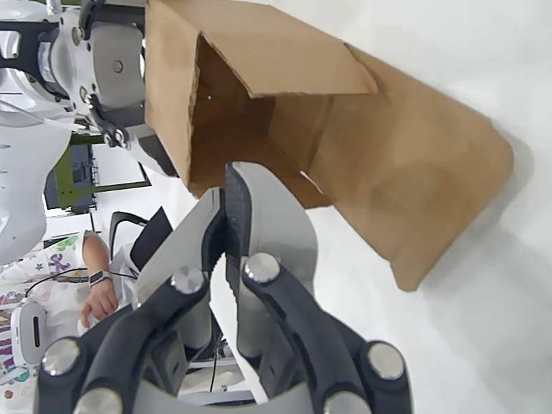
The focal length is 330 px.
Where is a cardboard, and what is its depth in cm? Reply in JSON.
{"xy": [291, 125], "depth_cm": 20.4}
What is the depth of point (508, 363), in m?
0.116
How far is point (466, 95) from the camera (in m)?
0.119
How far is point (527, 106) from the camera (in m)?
0.101
